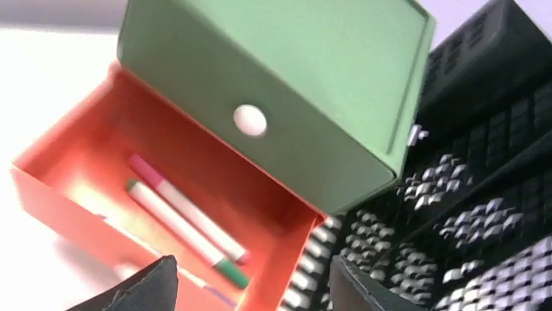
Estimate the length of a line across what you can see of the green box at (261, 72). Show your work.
True size ≈ 20.2 cm
Endpoints: (118, 40), (415, 108)
Size in the image = sqrt((415 - 118)^2 + (108 - 40)^2) = 305 px
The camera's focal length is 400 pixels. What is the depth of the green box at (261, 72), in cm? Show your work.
Depth = focal length * true size / size in the image = 400 * 20.2 / 305 = 26.5 cm
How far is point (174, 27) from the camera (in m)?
0.224
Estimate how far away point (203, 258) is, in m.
0.313
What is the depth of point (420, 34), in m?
0.324
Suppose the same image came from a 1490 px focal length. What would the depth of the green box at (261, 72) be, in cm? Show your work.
Depth = focal length * true size / size in the image = 1490 * 20.2 / 305 = 98.7 cm
